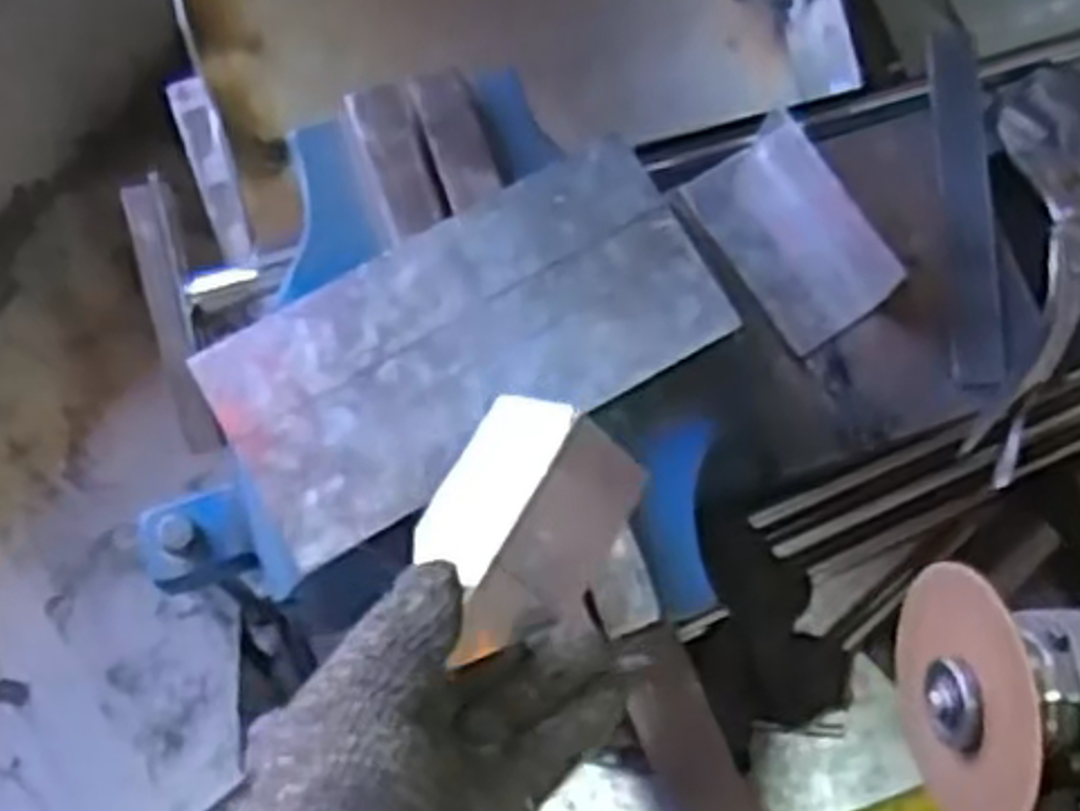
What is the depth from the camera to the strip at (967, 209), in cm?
67.4
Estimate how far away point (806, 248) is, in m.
0.633
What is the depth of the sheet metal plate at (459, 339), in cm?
57.3
